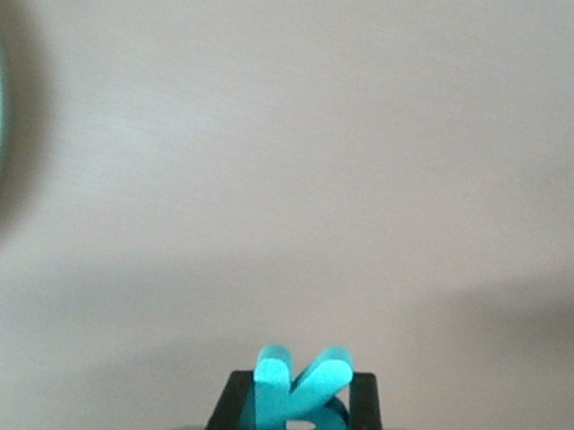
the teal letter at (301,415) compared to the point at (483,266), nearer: teal letter at (301,415)
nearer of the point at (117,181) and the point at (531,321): point at (531,321)
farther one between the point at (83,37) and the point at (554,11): point at (83,37)
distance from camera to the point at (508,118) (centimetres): 25
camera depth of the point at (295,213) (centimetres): 28
